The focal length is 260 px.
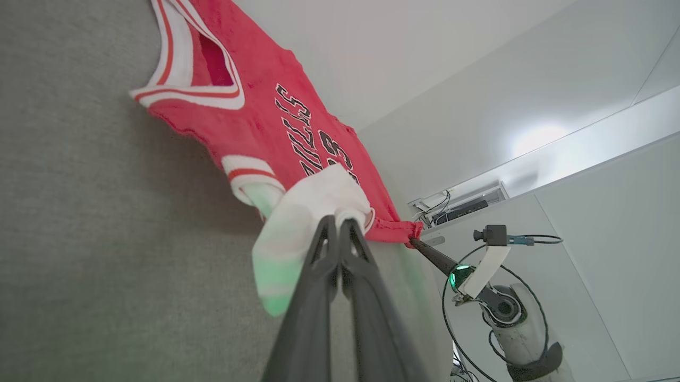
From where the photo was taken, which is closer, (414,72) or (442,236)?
(414,72)

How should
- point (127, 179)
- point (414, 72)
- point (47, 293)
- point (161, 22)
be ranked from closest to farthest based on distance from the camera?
point (47, 293)
point (127, 179)
point (161, 22)
point (414, 72)

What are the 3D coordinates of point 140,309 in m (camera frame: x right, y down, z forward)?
(-0.091, 0.058, 0.119)

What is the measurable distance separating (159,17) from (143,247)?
0.19 meters

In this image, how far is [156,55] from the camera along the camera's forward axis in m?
0.18

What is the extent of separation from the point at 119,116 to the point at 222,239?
0.298ft

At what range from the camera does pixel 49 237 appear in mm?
102

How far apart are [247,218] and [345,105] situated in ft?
1.72

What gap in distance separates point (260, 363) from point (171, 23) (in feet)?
0.86

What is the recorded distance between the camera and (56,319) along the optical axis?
9.5 cm

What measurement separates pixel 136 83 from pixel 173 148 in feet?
0.16

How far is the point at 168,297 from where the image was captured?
13.0 centimetres

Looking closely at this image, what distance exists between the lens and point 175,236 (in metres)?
0.14

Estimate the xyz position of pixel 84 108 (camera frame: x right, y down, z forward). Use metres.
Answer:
(-0.131, -0.039, 0.131)

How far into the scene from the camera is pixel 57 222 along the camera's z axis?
106mm

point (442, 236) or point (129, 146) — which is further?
point (442, 236)

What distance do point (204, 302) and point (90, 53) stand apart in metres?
0.16

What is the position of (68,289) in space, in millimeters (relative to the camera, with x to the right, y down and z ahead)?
(-109, 43, 101)

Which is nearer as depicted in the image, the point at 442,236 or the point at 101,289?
the point at 101,289

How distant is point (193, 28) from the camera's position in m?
0.23

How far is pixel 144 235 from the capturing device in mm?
131

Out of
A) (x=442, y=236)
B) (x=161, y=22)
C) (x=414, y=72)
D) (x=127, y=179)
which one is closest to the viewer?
(x=127, y=179)

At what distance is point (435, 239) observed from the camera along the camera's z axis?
1.25 m
